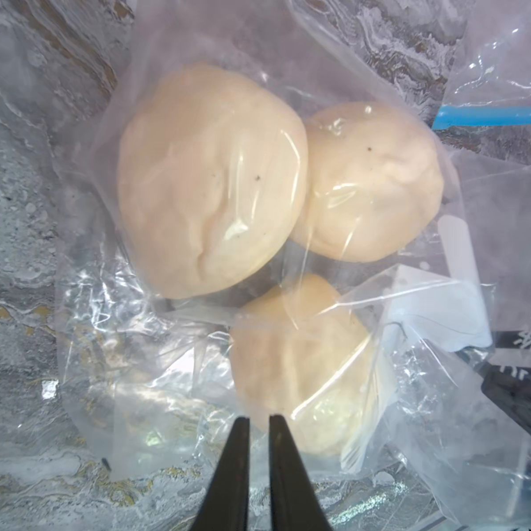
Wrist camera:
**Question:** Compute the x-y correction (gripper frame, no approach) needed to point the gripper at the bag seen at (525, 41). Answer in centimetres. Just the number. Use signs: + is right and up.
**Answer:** (20.8, 12.7)

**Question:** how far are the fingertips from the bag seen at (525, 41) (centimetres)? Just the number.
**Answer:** 32.7

